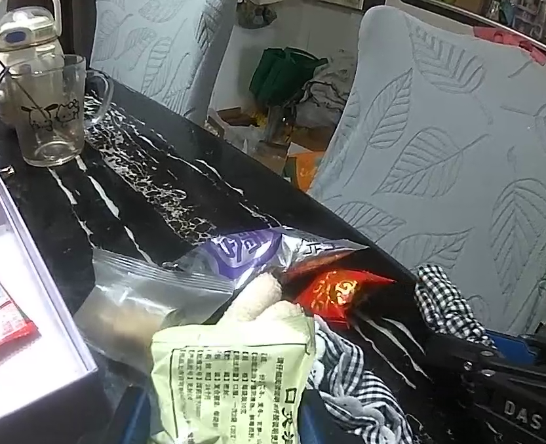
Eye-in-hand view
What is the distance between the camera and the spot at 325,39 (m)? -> The depth is 2.161 m.
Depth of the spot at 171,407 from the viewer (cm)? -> Roughly 10.5 cm from the viewpoint.
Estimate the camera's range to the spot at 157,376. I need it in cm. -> It's about 11.2 cm away.
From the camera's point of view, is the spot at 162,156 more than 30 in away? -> Nope
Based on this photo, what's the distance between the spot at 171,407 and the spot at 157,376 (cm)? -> The distance is about 1.2 cm.
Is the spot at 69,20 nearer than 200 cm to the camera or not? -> Nope
